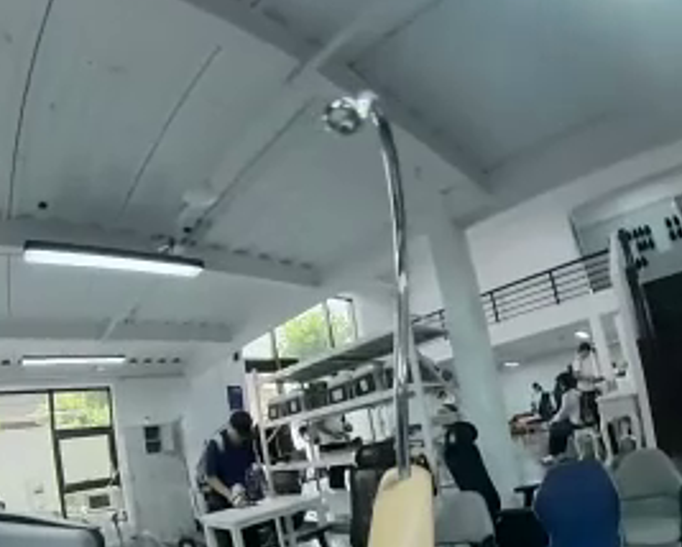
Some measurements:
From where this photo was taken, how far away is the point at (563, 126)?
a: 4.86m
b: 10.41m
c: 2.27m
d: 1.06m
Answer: c: 2.27m
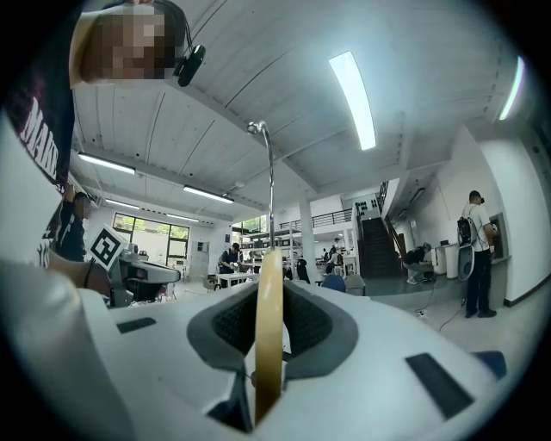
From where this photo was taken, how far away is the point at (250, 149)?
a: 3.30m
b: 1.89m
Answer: b: 1.89m
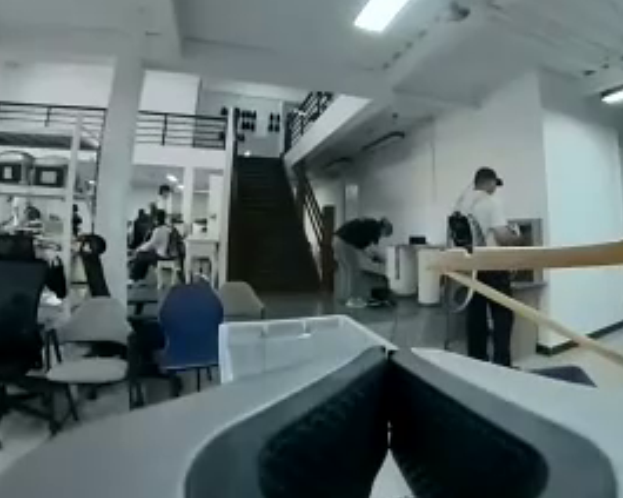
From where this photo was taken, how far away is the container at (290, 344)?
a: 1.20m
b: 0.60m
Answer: a: 1.20m
